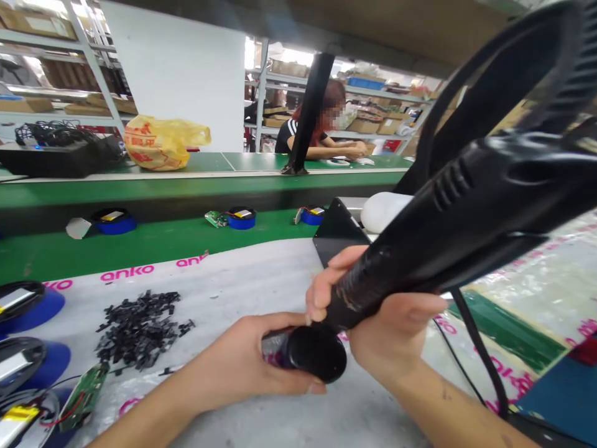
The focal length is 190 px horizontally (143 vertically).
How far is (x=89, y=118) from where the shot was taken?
43.75 inches

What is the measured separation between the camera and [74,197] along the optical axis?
42.2 cm

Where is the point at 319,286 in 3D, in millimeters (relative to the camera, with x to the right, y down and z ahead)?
(15, 61, 147)

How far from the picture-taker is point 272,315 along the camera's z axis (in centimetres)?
19.5

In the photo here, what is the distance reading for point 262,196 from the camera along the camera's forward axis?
69.6cm

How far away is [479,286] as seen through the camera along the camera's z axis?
39.9 cm

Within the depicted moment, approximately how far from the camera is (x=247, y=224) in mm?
412

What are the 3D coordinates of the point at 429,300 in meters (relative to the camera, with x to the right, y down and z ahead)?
(0.053, 0.042, 0.088)

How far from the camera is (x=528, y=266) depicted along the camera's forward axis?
0.473 m

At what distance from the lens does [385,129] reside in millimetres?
2446

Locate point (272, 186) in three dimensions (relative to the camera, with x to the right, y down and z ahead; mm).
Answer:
(-101, -187, 713)

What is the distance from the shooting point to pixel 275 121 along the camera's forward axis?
1714mm
